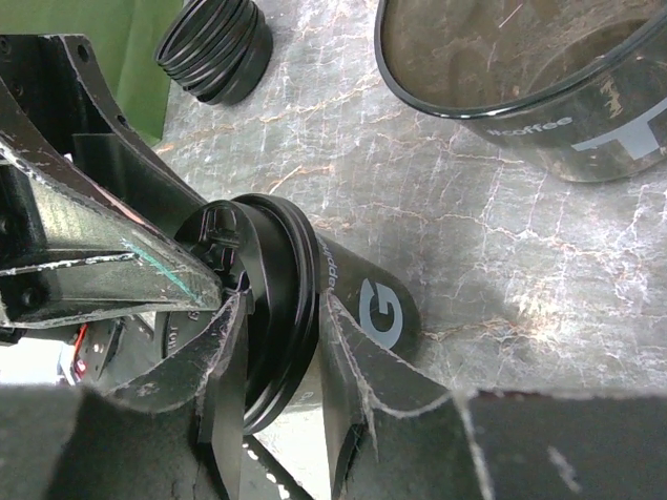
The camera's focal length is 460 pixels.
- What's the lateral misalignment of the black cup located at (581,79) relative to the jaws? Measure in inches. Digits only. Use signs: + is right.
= +2.5
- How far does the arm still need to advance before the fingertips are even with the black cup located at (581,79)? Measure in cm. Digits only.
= 0.8
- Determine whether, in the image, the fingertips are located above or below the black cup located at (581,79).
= below
